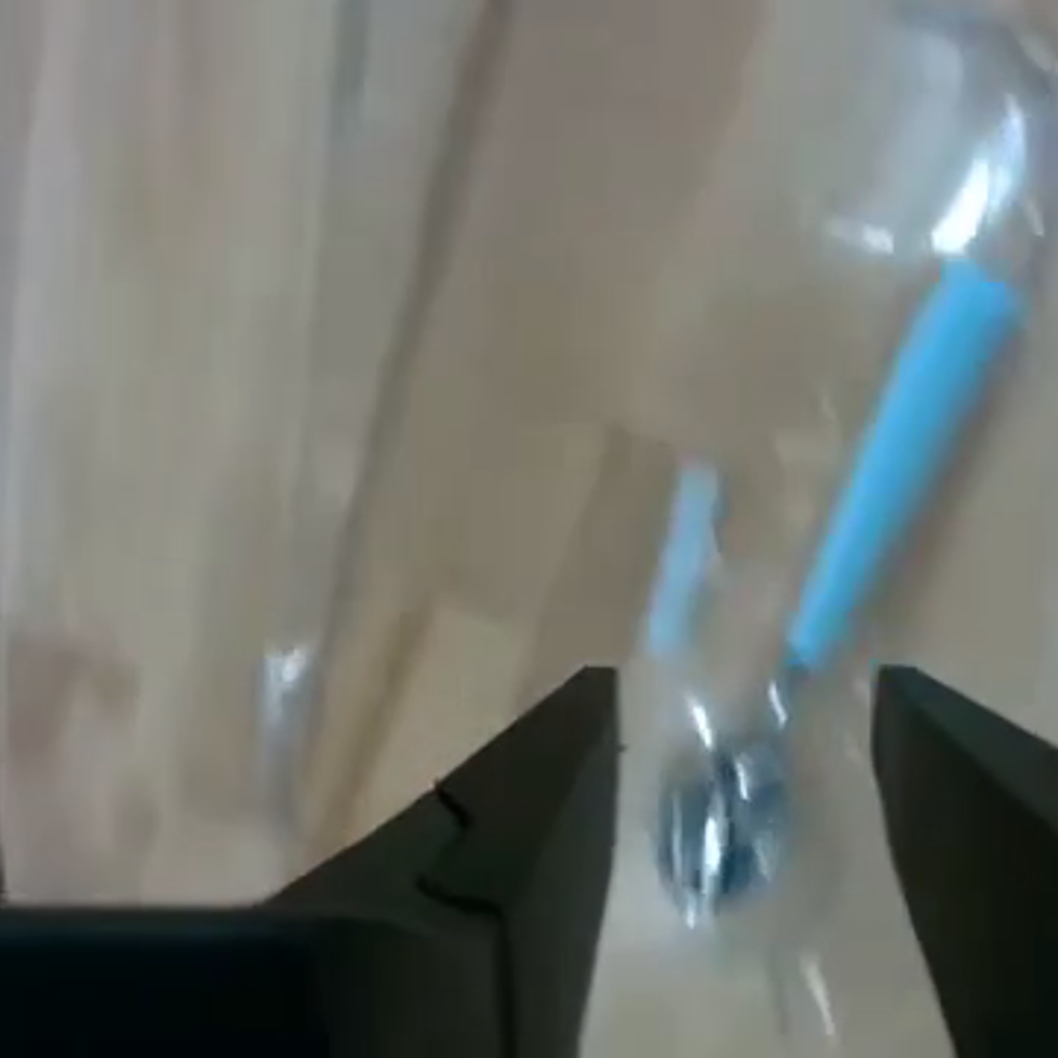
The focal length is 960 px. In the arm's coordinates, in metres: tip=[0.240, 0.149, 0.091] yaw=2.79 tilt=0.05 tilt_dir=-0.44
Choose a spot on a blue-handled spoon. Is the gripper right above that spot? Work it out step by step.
Blue-handled spoon: at (850, 574)
Spot straight below the gripper: (739, 463)
Gap right in the image ≈ 0.025 m
Gap up in the image ≈ -0.026 m
Image right, in the arm's axes = (cos(yaw), sin(yaw)) = (cos(2.79), sin(2.79)) = (-0.939, 0.344)
Image up, in the arm's axes = (-sin(yaw), cos(yaw)) = (-0.344, -0.939)
Move = gap right × image right + gap up × image up = 0.025 × (-0.939, 0.344) + (-0.026) × (-0.344, -0.939) = (-0.015, 0.033) m
Target = tip + move = (0.240, 0.149) + (-0.015, 0.033) = (0.225, 0.182) m
Distance to move = √((-0.015)² + 0.033²) = 0.036 m
Lined up (within 0.02 m)? 0.036 ≥ 0.02, so no
